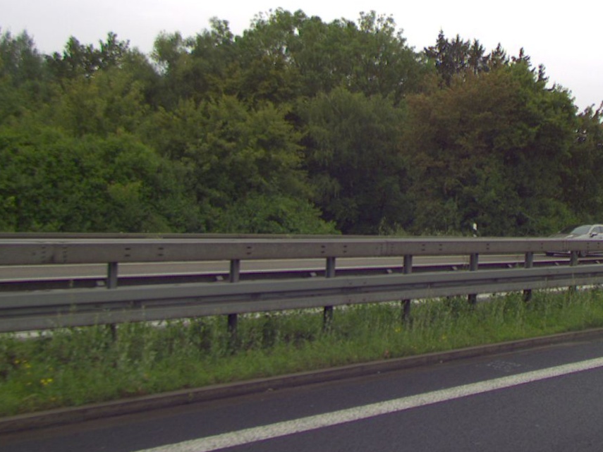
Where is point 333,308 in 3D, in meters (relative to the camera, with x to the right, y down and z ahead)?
(0.41, 0.95, 8.42)

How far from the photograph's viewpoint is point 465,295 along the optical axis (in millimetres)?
10012

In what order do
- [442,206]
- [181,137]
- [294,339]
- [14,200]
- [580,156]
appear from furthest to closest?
1. [580,156]
2. [442,206]
3. [181,137]
4. [14,200]
5. [294,339]

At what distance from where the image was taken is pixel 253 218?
2668 cm

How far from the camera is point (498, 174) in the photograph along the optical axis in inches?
1400

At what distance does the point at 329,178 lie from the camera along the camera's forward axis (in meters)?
43.5

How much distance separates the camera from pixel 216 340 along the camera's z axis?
24.6 ft

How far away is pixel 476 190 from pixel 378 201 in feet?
46.3

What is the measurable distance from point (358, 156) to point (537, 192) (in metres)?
13.3

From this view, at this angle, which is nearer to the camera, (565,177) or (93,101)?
(93,101)

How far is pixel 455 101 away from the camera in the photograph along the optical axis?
3513cm

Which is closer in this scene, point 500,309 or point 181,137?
point 500,309

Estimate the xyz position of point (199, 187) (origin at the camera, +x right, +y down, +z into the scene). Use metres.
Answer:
(-3.85, -1.41, 27.40)

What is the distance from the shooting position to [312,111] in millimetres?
44839

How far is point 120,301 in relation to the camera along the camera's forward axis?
666 centimetres

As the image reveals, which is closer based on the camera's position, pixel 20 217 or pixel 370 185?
pixel 20 217

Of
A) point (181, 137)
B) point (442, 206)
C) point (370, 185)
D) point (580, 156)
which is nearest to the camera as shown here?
point (181, 137)

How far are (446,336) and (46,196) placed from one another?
17594 millimetres

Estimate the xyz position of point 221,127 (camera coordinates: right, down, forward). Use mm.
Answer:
(-3036, -3675, 27791)

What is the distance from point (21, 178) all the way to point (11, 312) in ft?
57.1

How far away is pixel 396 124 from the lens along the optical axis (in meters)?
44.8

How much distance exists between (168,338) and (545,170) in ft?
114

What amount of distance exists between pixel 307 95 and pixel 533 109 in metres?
15.8
